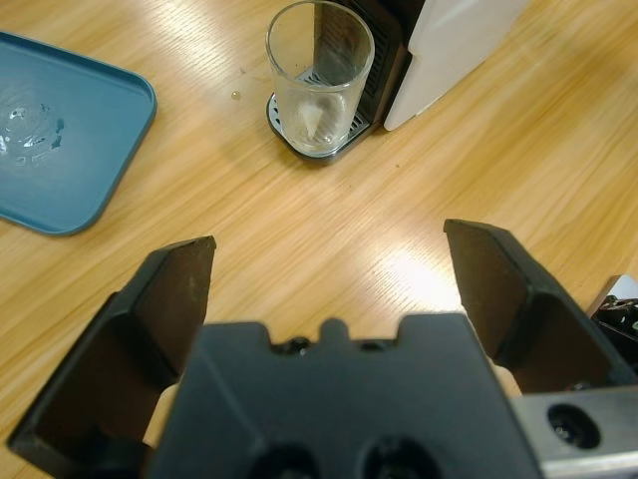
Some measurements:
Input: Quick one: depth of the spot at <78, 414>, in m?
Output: I'd estimate 0.060 metres.
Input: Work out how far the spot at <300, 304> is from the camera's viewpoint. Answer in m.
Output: 0.271 metres from the camera.
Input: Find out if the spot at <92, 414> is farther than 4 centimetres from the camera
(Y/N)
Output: Y
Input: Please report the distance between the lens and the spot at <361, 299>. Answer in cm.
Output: Approximately 27.8 centimetres.
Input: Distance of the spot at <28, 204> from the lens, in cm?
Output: Somewhere near 25.9 centimetres.
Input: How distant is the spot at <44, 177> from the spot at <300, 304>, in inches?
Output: Roughly 10.3 inches.
